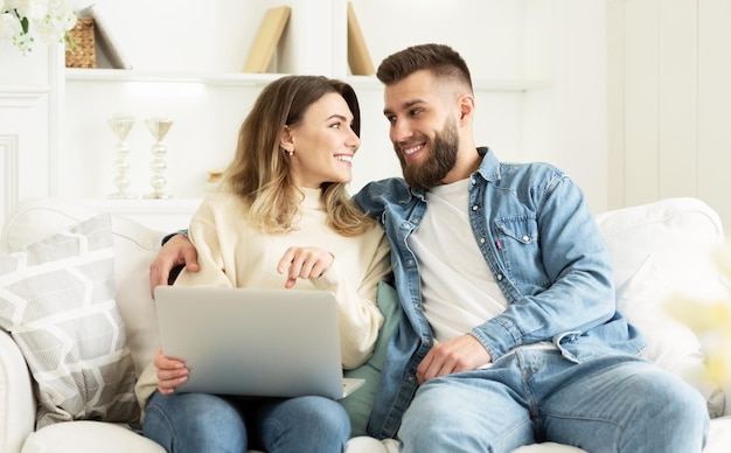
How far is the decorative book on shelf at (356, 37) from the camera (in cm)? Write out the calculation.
Opposite edges: (348, 2), (371, 75)
True span ~ 30.6 cm
Span in the image = sqrt((371 - 348)**2 + (75 - 2)**2) = 77 px
Focal length ~ 1010 px
Depth = focal length * true span / span in the image = 1010 * 30.6 / 77 = 401.4 cm
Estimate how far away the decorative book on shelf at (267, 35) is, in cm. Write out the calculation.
Opposite edges: (281, 6), (253, 73)
True span ~ 29.0 cm
Span in the image = sqrt((281 - 253)**2 + (73 - 6)**2) = 73 px
Depth = focal length * true span / span in the image = 1010 * 29.0 / 73 = 401.2 cm
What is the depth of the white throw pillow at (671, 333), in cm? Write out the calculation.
Opposite edges: (709, 261), (718, 417)
True span ~ 36.4 cm
Span in the image = sqrt((718 - 709)**2 + (417 - 261)**2) = 156 px
Depth = focal length * true span / span in the image = 1010 * 36.4 / 156 = 235.7 cm
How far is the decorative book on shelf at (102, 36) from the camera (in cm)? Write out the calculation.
Opposite edges: (86, 6), (122, 69)
True span ~ 27.7 cm
Span in the image = sqrt((122 - 86)**2 + (69 - 6)**2) = 73 px
Depth = focal length * true span / span in the image = 1010 * 27.7 / 73 = 383.2 cm
